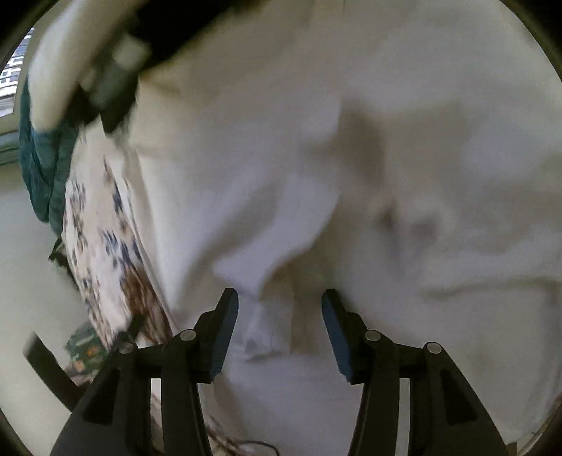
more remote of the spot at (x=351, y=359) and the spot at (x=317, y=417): the spot at (x=317, y=417)
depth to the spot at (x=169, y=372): 0.049 m
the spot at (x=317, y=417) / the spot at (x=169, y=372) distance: 0.146 m
